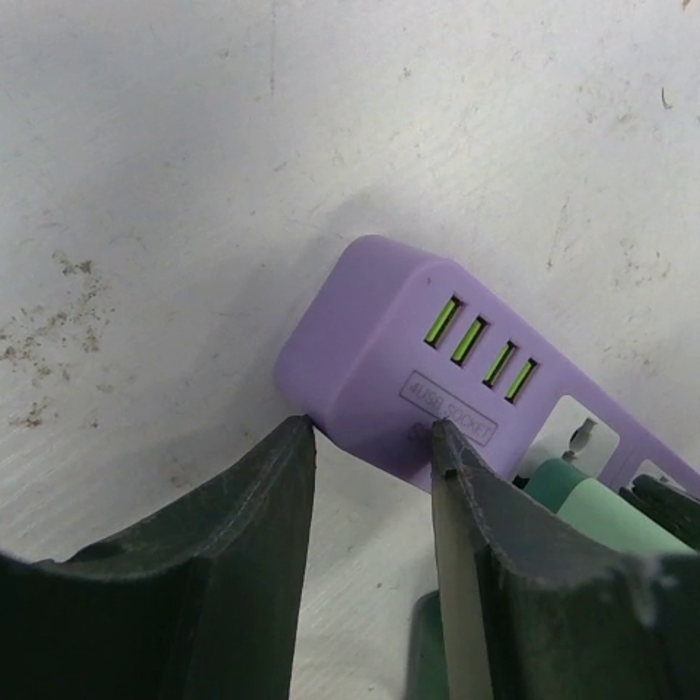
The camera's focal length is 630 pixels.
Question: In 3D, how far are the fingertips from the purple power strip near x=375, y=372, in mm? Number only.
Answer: 18

